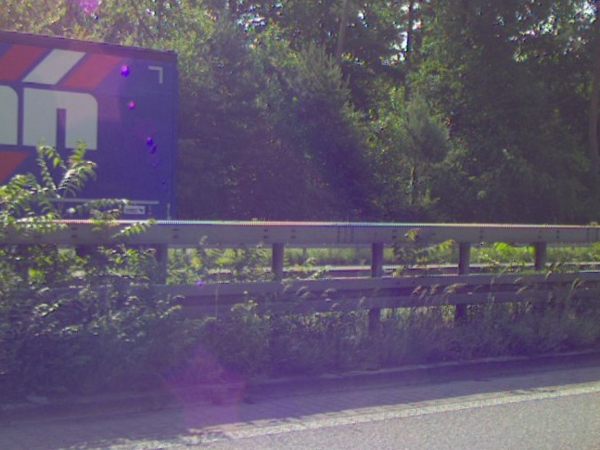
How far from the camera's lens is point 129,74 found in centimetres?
1507

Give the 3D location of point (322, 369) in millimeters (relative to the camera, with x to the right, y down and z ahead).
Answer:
(170, 1199, 7977)

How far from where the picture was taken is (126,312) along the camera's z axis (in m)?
7.11

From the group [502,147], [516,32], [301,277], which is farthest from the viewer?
[516,32]

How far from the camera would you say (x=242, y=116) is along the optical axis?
1655 cm

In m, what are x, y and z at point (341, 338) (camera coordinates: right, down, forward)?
(0.35, 0.99, 8.45)

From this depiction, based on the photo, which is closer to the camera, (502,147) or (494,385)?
(494,385)

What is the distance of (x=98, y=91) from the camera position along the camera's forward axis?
14.7 metres

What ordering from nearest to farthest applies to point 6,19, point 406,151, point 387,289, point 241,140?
point 387,289
point 241,140
point 6,19
point 406,151

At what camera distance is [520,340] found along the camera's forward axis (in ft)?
31.8

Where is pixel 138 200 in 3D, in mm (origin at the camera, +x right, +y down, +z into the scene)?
(-2743, -395, 15206)

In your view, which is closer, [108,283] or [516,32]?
[108,283]

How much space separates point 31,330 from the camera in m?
6.51

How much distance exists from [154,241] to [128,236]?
53 centimetres

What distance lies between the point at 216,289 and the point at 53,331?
1.92m

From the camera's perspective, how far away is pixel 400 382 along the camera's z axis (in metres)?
8.31

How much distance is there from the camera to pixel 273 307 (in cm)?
818

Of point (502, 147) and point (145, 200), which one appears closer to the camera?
point (145, 200)

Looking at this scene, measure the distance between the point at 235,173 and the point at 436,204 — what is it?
3285 centimetres

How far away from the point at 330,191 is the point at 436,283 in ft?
100

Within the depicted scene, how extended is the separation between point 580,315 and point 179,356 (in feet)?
17.4

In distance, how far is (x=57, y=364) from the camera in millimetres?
6578

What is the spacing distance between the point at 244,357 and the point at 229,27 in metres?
31.0
